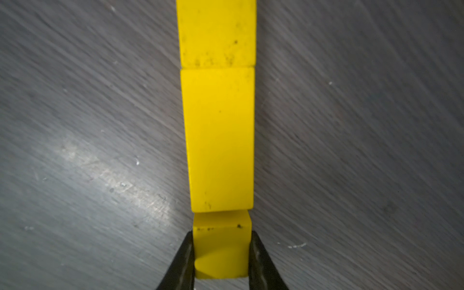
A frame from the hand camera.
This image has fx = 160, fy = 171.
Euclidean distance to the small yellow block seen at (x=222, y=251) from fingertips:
1.5cm
